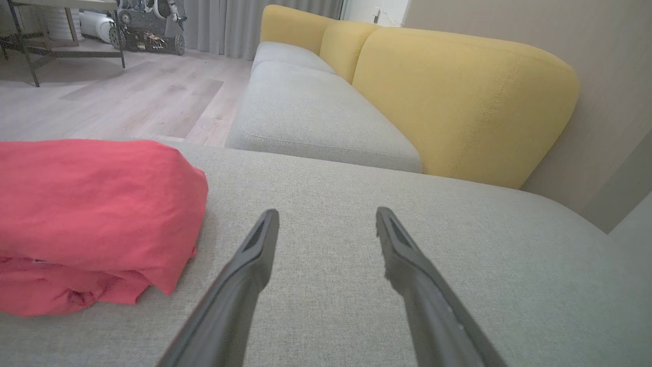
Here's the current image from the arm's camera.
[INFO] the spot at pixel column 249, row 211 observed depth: 30.4 centimeters
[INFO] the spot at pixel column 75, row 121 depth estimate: 109.2 centimeters
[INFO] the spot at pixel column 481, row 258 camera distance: 32.2 centimeters
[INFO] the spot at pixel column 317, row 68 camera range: 161.3 centimeters
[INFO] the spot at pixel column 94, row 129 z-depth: 107.9 centimeters
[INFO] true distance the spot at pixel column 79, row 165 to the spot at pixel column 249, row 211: 16.0 centimeters
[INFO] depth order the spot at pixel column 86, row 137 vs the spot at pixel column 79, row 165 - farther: The spot at pixel column 86, row 137
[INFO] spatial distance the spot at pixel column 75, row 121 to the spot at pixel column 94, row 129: 12.1 centimeters
